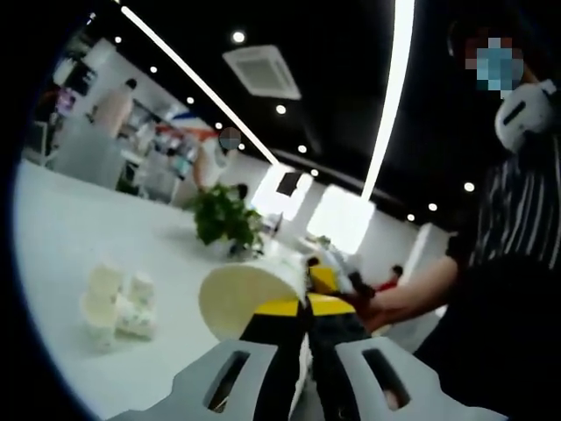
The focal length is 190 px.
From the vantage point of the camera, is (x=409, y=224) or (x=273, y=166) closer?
(x=409, y=224)

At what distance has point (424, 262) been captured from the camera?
3674 mm

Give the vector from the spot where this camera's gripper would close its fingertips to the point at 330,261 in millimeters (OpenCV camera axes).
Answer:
(52, 25, 171)

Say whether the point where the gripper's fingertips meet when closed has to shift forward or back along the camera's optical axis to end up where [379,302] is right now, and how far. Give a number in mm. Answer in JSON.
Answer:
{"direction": "forward", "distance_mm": 157}

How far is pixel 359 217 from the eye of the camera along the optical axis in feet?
16.135

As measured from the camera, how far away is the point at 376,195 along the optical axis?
4646mm

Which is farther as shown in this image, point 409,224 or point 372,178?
point 409,224

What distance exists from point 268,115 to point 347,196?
3024 millimetres

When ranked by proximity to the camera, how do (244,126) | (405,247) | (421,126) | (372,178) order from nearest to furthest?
1. (421,126)
2. (372,178)
3. (244,126)
4. (405,247)

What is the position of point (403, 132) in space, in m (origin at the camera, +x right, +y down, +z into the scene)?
(1.526, -1.220, 2.232)

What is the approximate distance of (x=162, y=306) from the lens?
0.313 meters

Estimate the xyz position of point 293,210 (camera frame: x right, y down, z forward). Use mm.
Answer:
(-183, -145, 5313)

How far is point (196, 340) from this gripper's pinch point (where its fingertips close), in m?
0.349

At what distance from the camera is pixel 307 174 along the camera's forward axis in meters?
5.561

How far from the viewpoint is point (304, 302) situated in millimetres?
104

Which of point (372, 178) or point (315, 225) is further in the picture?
point (315, 225)

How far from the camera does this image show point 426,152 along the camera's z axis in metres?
2.310

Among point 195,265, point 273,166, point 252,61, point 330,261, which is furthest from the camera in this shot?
point 273,166

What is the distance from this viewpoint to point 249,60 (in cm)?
158.8

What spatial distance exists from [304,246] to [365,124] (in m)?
2.348

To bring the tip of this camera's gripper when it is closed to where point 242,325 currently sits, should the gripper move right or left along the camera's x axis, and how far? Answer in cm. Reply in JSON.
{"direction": "left", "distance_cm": 3.4}

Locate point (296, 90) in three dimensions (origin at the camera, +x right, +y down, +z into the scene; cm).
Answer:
(-3.7, -154.6, 194.8)

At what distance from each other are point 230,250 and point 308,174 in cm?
495.3

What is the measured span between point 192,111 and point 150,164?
3313 millimetres

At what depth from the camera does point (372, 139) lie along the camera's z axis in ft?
9.427

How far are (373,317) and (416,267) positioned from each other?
14.639ft

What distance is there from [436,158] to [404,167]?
77.6 cm
